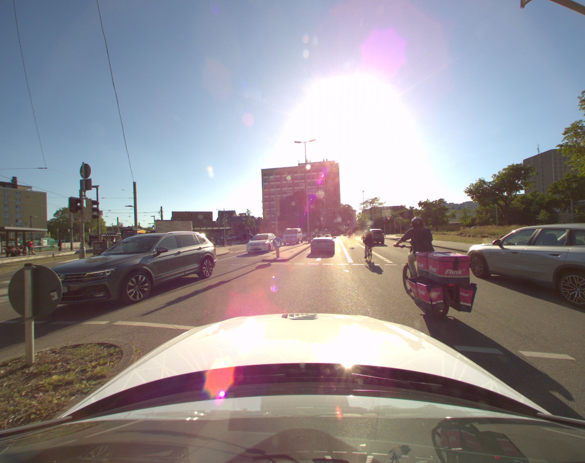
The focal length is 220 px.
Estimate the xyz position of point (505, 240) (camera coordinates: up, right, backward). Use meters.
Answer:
(-0.28, 5.63, -5.90)

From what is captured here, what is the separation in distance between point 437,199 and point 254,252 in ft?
270

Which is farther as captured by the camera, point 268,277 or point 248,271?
point 248,271

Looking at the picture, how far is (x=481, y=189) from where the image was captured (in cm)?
3841

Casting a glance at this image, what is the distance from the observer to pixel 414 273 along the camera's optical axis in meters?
4.56

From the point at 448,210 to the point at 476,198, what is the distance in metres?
37.6

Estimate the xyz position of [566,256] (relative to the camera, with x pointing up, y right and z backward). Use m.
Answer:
(-0.51, 5.45, -4.41)

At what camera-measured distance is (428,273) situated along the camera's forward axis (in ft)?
12.4

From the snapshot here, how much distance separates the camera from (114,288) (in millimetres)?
4687

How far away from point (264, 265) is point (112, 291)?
5868mm

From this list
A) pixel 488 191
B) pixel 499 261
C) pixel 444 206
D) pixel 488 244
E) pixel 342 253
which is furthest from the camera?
pixel 444 206

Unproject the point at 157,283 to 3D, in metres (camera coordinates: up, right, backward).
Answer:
(-1.36, -3.60, -5.66)

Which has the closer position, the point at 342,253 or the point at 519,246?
the point at 519,246

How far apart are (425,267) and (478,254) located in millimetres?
4555

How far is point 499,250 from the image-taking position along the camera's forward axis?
607 centimetres

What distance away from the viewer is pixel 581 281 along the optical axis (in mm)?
4171

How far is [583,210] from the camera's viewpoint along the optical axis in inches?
2638

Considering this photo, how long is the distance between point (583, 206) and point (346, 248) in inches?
3801

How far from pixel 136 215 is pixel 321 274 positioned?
22276mm

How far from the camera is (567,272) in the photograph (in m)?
4.37

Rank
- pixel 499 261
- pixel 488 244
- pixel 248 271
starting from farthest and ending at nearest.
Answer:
pixel 248 271 → pixel 488 244 → pixel 499 261

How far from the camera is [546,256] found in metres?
4.79

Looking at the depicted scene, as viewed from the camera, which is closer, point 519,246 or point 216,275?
point 519,246
